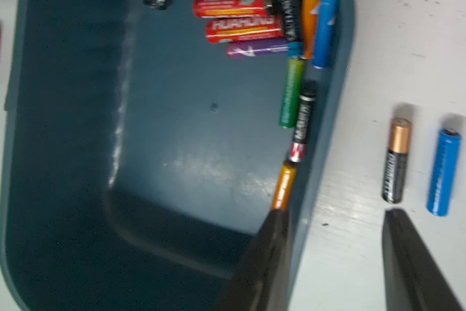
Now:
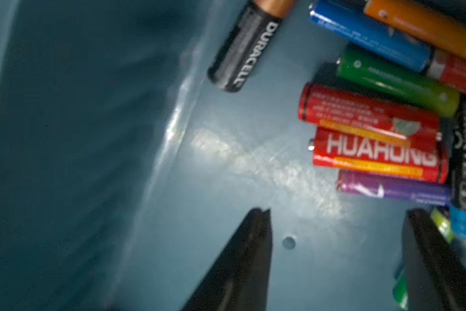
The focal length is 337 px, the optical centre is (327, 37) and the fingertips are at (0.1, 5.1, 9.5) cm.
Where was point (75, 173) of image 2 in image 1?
[70, 59]
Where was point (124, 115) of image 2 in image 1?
[101, 31]
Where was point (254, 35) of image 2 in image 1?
out of view
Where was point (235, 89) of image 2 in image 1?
[162, 8]
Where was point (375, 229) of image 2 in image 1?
[256, 79]
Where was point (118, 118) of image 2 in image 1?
[97, 31]
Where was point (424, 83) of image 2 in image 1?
out of view
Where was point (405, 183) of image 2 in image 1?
[263, 41]
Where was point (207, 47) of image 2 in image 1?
out of view
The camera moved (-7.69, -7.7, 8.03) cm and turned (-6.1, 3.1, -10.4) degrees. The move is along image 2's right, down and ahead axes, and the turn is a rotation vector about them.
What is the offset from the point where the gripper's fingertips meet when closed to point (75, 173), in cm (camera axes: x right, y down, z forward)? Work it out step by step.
Match in image 1: (70, 59)
Lens distortion: small
Corrected for the turn = (70, 59) rotated by (6.1, -3.1, 10.4) degrees = (42, -27)
Disparity in y = -27 − 173 = -200 px
Pixels from centre = -27 − 37 = -64 px
Depth = (focal length × move down − pixels from centre × move ahead) / disparity = (337 × (-7.7) − (-64) × 8.03) / (-200) = (-2594.9 − (-513.92)) / (-200) = -2080.98 / (-200) = 10.4 cm
Right of the camera ≈ -7.8 cm
Down from the camera ≈ 3.9 cm
Offset = (right, down, depth) − fingertips = (-7.8, 3.9, 10.4) − (0.1, 5.1, 9.5) = (-7.9, -1.2, 0.9) cm
Between the fingers? no
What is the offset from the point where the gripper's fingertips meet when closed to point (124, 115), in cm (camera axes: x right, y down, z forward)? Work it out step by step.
Match in image 1: (101, 31)
Lens distortion: small
Corrected for the turn = (101, 31) rotated by (6.1, -3.1, 10.4) degrees = (79, -51)
Disparity in y = -51 − 115 = -166 px
Pixels from centre = -51 − 37 = -88 px
Depth = (focal length × move down − pixels from centre × move ahead) / disparity = (337 × (-7.7) − (-88) × 8.03) / (-166) = (-2594.9 − (-706.64)) / (-166) = -1888.26 / (-166) = 11.4 cm
Right of the camera ≈ -6.9 cm
Down from the camera ≈ 2.4 cm
Offset = (right, down, depth) − fingertips = (-6.9, 2.4, 11.4) − (0.1, 5.1, 9.5) = (-7.0, -2.7, 1.9) cm
Between the fingers? no
